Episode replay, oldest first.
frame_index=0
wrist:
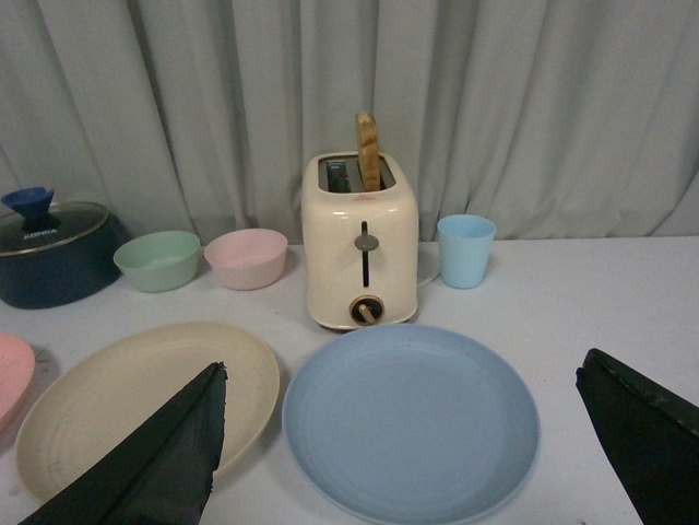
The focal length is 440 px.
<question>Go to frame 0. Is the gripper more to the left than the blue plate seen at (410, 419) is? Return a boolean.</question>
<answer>true</answer>
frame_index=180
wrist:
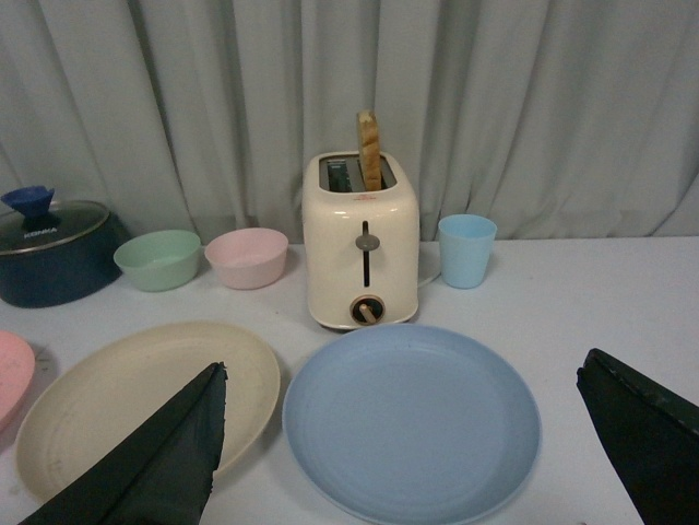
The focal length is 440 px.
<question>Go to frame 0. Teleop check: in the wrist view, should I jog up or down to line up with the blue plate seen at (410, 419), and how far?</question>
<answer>Go 25.6 cm down.</answer>
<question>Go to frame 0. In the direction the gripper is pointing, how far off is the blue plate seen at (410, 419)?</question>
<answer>Around 20.5 cm forward.</answer>
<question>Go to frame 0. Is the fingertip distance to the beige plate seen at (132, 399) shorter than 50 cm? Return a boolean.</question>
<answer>true</answer>
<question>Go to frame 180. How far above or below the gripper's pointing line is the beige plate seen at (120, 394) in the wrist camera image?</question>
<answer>Estimate: 26.1 cm down.</answer>
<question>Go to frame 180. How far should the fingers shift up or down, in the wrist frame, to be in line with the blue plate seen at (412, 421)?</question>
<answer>Roughly 25.6 cm down.</answer>
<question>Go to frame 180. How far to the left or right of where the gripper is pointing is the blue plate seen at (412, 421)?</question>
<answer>4.9 cm right to line up with the blue plate seen at (412, 421).</answer>
